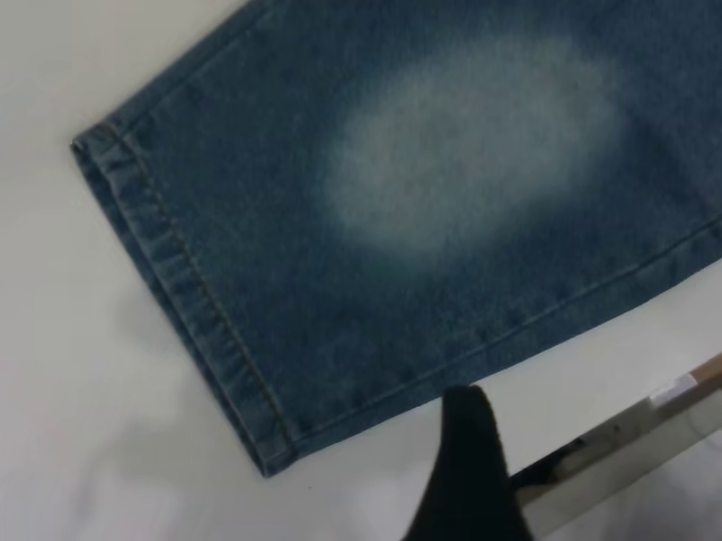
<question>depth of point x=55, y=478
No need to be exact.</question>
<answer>The depth is 11 in.</answer>
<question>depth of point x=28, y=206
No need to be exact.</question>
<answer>The depth is 11 in.</answer>
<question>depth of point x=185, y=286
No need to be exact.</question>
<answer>The depth is 11 in.</answer>
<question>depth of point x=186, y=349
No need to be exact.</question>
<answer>The depth is 11 in.</answer>
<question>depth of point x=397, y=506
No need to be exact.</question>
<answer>The depth is 12 in.</answer>
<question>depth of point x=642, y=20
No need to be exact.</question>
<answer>The depth is 13 in.</answer>
